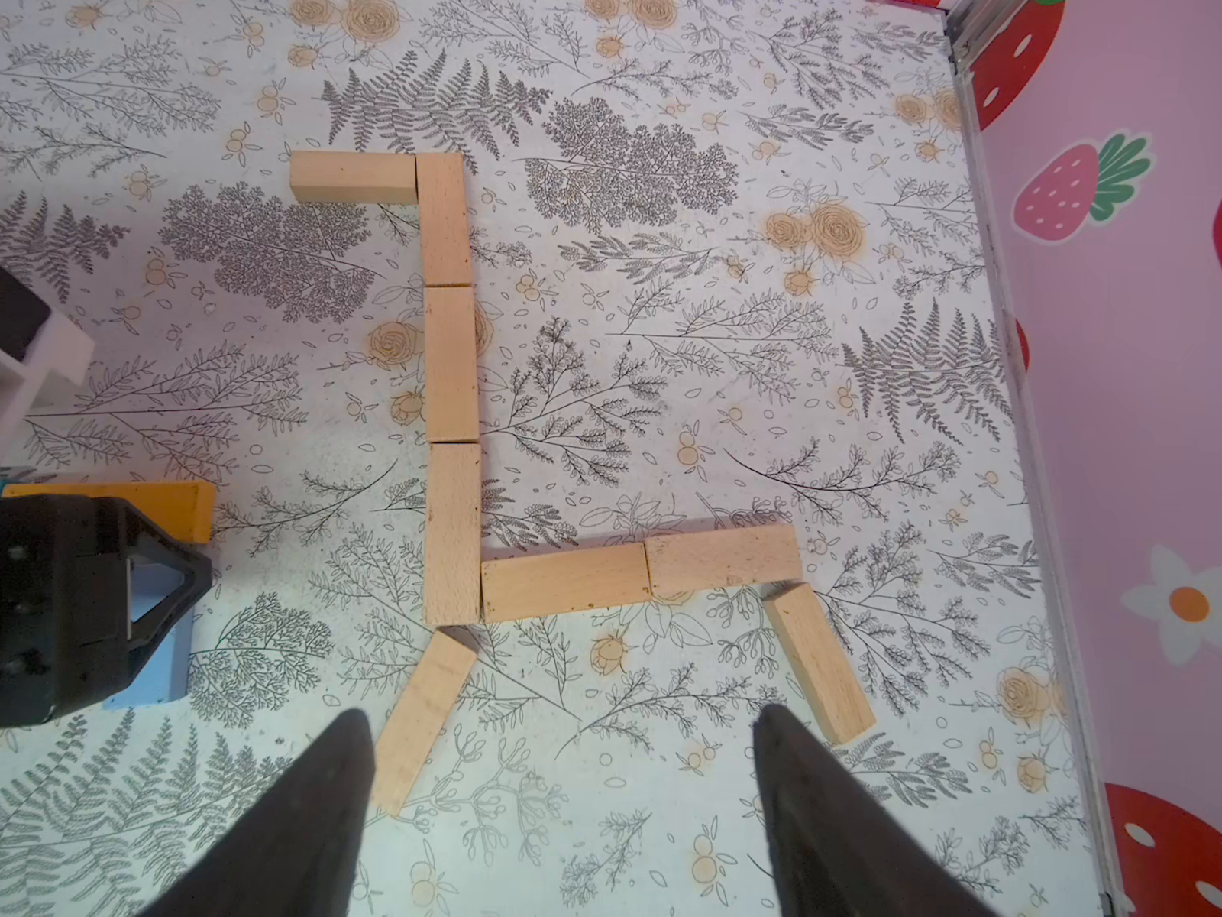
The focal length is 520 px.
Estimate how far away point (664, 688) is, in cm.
28.3
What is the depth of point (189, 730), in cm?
25.0
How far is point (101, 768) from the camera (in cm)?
24.2
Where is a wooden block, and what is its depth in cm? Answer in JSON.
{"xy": [452, 373], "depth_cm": 29.7}
